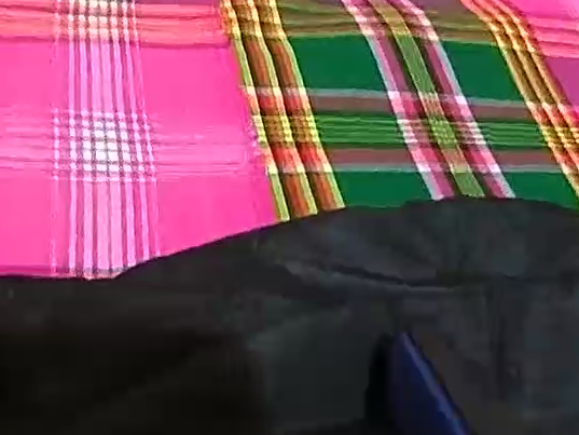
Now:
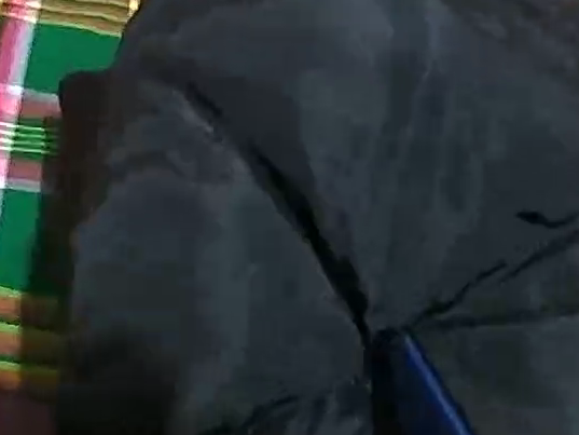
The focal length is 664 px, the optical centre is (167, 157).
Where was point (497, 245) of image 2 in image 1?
out of view
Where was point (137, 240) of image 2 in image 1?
out of view
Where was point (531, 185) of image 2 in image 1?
out of view
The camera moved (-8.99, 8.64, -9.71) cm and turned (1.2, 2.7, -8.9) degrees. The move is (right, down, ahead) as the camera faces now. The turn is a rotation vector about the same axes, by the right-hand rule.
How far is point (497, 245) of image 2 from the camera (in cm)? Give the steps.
Same point in image 1: out of view, so can't triangulate
Depth: about 12.6 cm
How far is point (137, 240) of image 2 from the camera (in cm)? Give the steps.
Same point in image 1: out of view, so can't triangulate
Depth: about 12.1 cm
